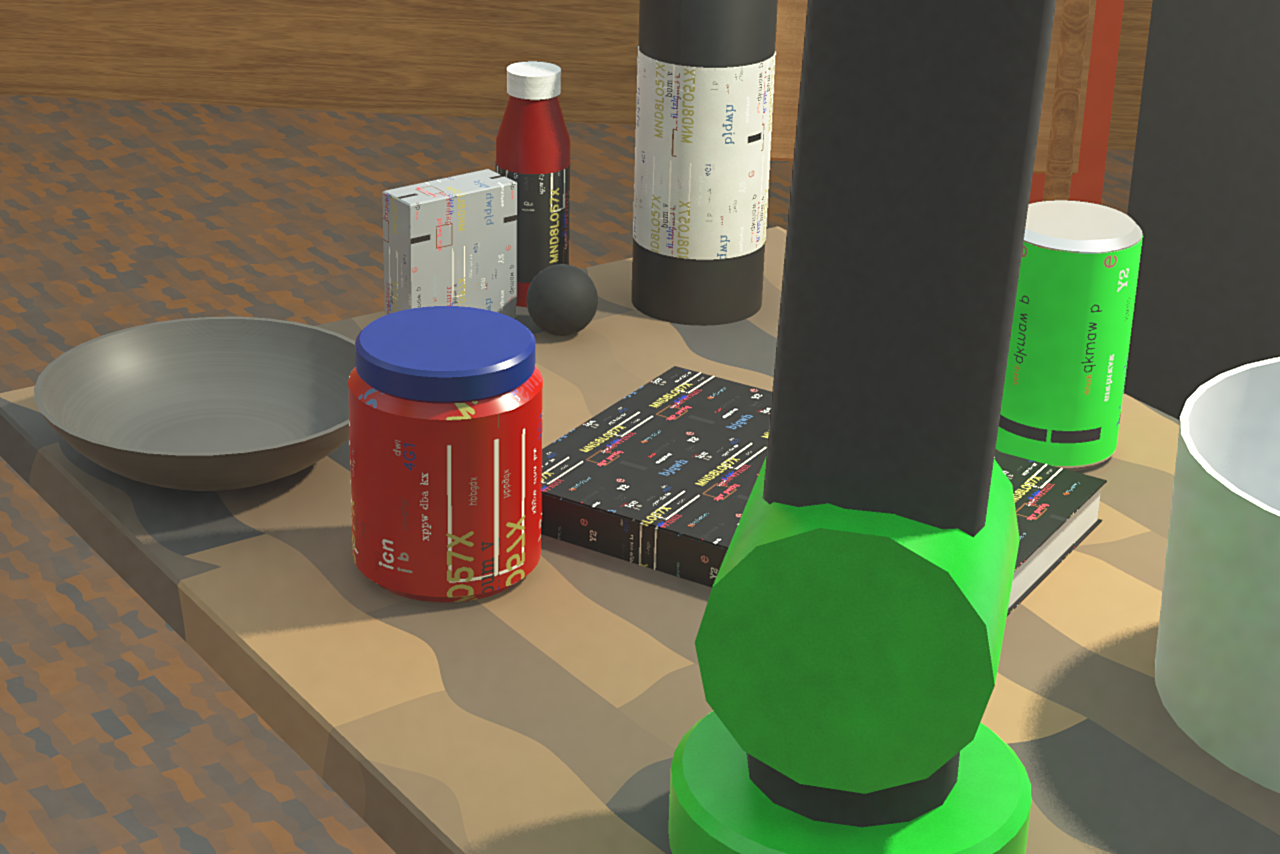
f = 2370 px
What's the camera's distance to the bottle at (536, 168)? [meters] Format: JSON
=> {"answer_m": 1.33}
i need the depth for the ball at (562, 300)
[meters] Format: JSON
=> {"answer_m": 1.30}
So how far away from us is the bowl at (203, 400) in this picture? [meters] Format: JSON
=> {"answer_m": 1.21}
